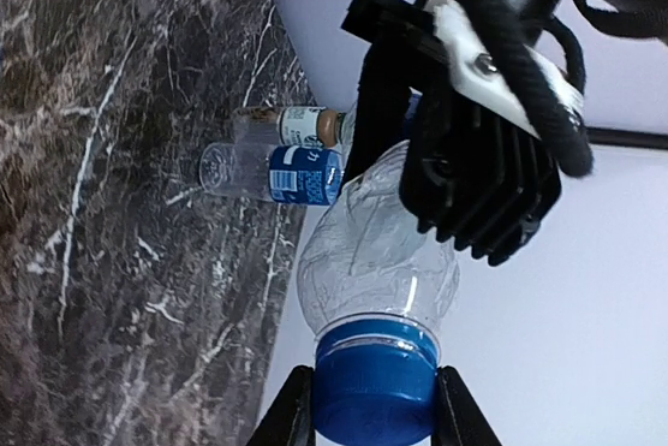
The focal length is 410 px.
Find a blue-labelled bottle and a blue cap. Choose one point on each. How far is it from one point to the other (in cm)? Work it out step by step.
Blue-labelled bottle: pixel (377, 280), depth ~ 10.0 cm
Blue cap: pixel (375, 364), depth ~ 8.1 cm
Gap in the image plane ~ 1.4 cm
Depth gap = 10.0 - 8.1 = 1.9 cm
Straight-line distance = sqrt(gap in the image plane**2 + depth gap**2) = sqrt(1.4**2 + 1.9**2) = 2.4 cm
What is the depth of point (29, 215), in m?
0.23
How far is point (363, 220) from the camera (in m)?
0.12
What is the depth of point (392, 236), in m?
0.11
